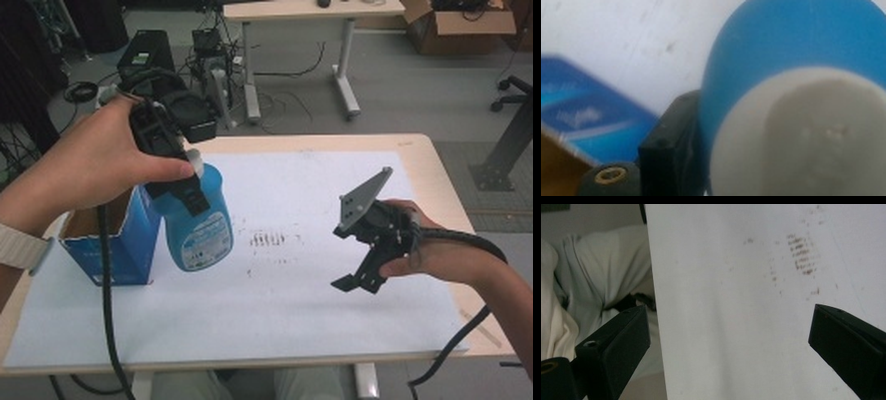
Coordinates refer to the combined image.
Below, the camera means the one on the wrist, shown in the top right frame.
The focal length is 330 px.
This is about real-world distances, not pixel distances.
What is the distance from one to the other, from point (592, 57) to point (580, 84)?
2.23 inches

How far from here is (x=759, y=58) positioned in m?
0.073

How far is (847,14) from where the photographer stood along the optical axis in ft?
0.256

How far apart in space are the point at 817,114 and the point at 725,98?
0.072 ft

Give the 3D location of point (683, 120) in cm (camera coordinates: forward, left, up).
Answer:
(8.6, 0.7, -0.6)

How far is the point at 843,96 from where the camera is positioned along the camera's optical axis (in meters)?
0.060

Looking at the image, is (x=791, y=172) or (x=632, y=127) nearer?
(x=791, y=172)

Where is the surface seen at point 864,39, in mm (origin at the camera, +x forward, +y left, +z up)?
(72, -35, 14)

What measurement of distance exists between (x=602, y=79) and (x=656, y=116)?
8.7cm

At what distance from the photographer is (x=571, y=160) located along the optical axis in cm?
42.5

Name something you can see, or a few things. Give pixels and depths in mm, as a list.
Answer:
- bottle (809, 57): 68 mm

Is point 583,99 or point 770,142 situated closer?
point 770,142

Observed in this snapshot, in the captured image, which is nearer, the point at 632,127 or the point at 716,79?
the point at 716,79

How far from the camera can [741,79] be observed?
0.072 meters

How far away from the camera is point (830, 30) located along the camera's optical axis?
0.073m

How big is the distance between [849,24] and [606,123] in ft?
1.029

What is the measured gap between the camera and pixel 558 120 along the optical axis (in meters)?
0.312

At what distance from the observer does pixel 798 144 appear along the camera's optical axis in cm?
6.2
